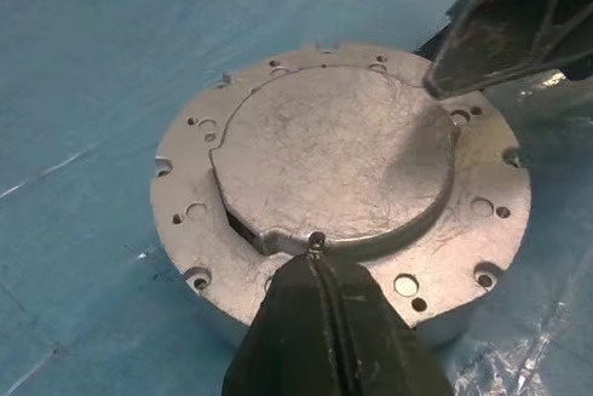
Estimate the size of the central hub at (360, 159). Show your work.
Real size ≈ 6.0 cm
Edge pixels: (212, 158), (453, 161)
Size in pixels = √((453 - 212)² + (161 - 158)²) = 241 px
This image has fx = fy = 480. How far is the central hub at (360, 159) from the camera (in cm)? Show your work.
Distance = focal length · real size / size in pixels = 480 · 6.0 / 241 = 12.0 cm
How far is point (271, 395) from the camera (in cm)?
6.2
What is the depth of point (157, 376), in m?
0.129
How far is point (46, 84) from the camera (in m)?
0.221
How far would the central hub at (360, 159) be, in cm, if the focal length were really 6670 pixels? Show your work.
Distance = focal length · real size / size in pixels = 6670 · 6.0 / 241 = 166.1 cm
